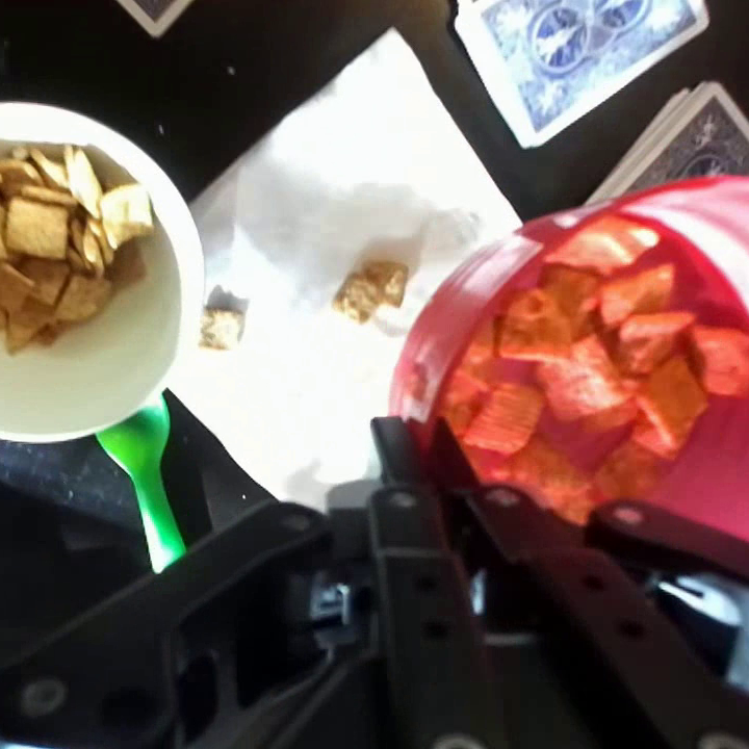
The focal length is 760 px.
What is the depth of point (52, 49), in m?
0.29
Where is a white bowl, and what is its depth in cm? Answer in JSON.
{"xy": [59, 391], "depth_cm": 29.2}
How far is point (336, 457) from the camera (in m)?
0.37
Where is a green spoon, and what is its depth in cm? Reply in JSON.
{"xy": [133, 440], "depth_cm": 34.0}
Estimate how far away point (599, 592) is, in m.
0.10
